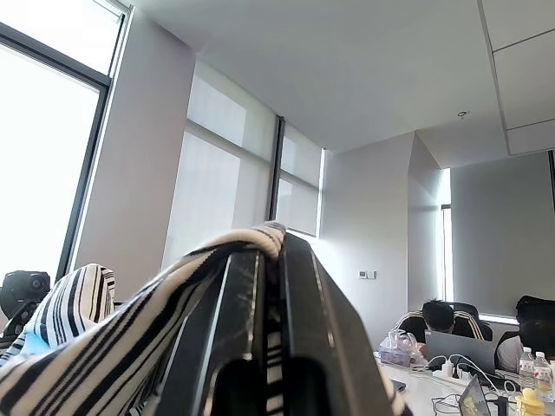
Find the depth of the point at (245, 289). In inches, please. 2.5 inches.
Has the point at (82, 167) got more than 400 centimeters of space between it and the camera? Nope.
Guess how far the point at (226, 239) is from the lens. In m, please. 0.082 meters.
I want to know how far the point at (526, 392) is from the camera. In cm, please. 80.8 centimeters.
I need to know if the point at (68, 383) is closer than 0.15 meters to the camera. Yep.
